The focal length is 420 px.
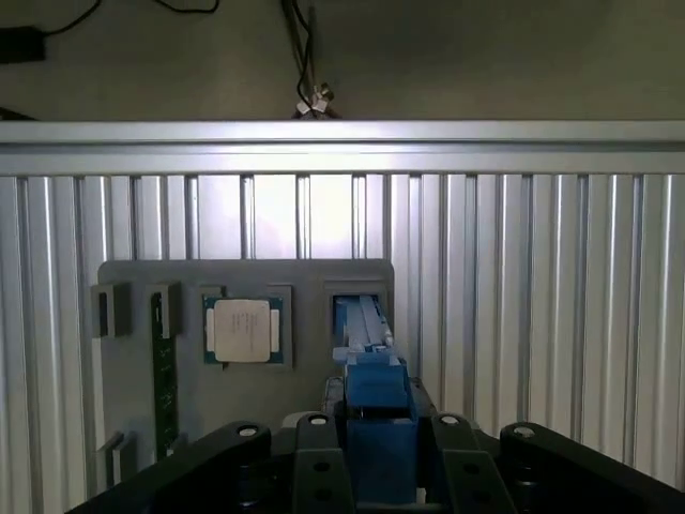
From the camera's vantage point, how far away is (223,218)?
298 mm

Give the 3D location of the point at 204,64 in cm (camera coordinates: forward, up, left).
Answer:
(110.6, 52.1, 36.2)

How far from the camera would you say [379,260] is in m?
0.296

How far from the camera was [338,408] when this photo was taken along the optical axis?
12.4 cm

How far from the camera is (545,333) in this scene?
304mm

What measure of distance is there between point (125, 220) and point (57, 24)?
1158mm

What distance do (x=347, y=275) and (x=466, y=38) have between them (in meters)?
1.067

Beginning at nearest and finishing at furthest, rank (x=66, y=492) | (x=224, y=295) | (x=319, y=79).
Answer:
(x=224, y=295), (x=66, y=492), (x=319, y=79)

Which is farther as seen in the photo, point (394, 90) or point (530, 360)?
point (394, 90)

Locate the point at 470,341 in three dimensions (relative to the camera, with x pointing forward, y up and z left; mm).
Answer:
(304, -57, -93)

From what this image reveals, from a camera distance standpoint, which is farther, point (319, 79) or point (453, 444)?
point (319, 79)

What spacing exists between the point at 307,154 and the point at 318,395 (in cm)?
17.0

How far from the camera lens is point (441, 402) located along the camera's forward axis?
0.997ft

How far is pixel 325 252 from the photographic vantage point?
30.0cm

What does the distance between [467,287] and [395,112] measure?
0.907 meters

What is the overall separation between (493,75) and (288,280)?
105.9 centimetres

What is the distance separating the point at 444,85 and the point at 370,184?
0.944 meters

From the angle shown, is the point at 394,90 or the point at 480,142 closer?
the point at 480,142

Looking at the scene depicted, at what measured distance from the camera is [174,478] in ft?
0.268

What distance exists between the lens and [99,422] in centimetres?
30.2

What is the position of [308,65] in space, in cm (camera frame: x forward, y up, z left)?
(110.6, 51.7, 8.7)

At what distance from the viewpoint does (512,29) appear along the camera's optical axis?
1.112 meters

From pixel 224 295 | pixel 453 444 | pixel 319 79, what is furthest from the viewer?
pixel 319 79
